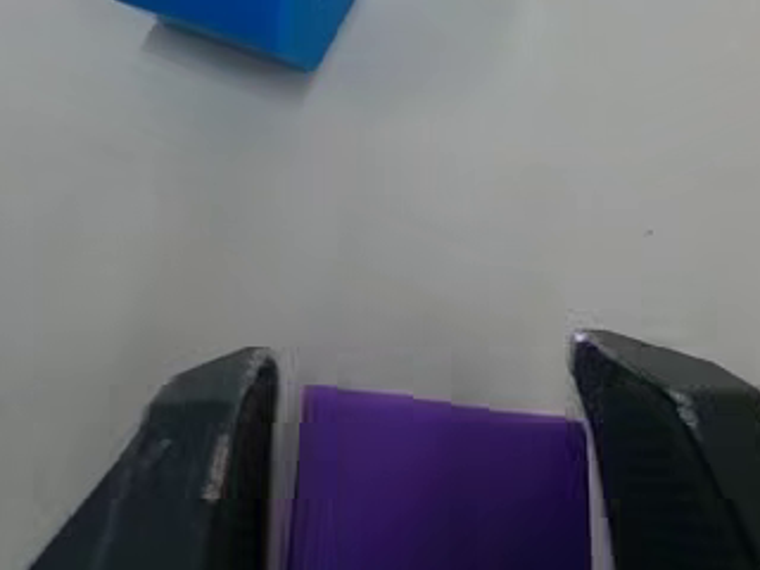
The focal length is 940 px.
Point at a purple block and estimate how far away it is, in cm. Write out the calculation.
Pixel: (438, 549)
Opposite edges: (287, 538), (590, 566)
Span in pixels = sqrt((590 - 287)**2 + (566 - 538)**2) = 304 px
True span ~ 2.9 cm
Distance = focal length * true span / span in pixels = 940 * 2.9 / 304 = 9.0 cm
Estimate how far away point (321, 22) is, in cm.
14.1
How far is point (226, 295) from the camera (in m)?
0.131
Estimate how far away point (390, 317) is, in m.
0.127
